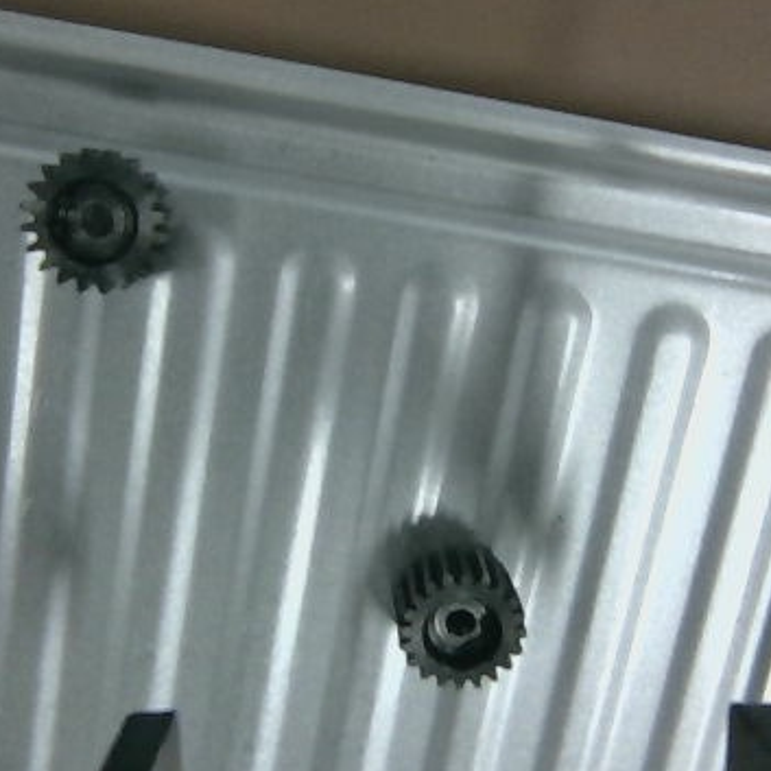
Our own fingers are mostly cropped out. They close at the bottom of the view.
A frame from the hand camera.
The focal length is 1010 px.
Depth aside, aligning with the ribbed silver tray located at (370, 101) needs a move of 1.2 centimetres to the left and 10.0 centimetres up.
